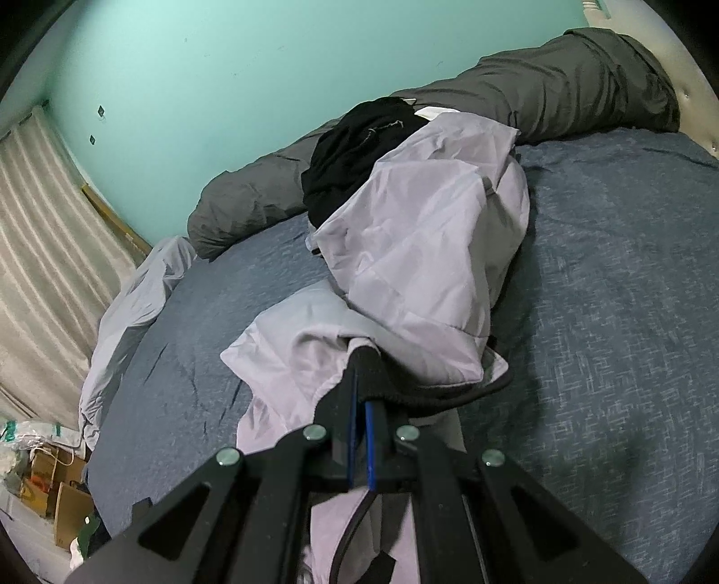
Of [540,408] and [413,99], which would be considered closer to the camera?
[540,408]

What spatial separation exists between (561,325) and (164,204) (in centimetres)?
177.9

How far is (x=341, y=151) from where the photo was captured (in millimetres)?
444

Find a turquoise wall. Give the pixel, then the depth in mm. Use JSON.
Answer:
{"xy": [224, 90], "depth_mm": 730}

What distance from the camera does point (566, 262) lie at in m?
0.286

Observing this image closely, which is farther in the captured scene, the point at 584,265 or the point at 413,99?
the point at 413,99

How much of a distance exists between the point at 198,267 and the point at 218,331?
0.632 m

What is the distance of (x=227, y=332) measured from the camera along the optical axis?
1.932ft

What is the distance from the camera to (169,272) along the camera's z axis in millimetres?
1105

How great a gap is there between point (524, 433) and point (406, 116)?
21.95 inches

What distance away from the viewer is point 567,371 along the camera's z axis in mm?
215

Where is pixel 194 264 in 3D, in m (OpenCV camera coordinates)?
(-0.784, -0.216, 1.136)

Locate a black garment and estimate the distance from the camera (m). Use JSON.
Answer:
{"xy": [355, 143], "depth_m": 0.436}

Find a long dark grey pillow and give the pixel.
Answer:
[539, 90]

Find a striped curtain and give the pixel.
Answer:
(44,233)

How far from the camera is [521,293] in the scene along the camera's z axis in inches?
11.79

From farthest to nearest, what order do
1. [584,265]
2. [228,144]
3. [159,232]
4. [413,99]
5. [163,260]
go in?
[159,232] → [163,260] → [228,144] → [413,99] → [584,265]

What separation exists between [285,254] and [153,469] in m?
0.628

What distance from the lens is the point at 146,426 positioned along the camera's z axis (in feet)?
1.722

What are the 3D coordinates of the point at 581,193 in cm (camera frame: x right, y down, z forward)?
(37.6, -19.9, 32.9)

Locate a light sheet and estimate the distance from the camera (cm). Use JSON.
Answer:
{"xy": [130, 297], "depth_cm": 111.4}

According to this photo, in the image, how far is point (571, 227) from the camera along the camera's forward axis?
310mm
